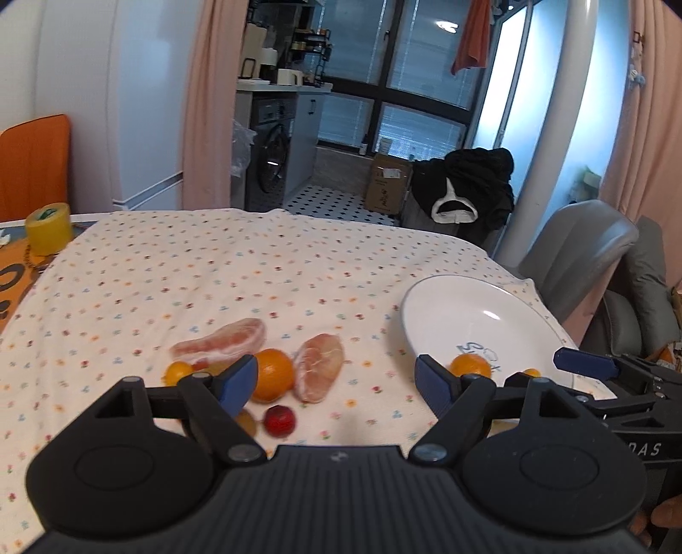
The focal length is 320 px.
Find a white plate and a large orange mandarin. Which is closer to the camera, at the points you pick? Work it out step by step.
White plate: pixel (453, 316), depth ≈ 35.2 cm
Large orange mandarin: pixel (275, 368), depth ≈ 22.6 cm
Depths: 22.6 < 35.2
Closer to the camera: large orange mandarin
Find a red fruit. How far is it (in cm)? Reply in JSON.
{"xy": [278, 420], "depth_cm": 20.6}
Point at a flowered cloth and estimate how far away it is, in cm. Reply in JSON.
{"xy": [145, 281], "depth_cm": 31.8}
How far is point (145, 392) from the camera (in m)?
0.079
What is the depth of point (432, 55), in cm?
208.7
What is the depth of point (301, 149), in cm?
230.9
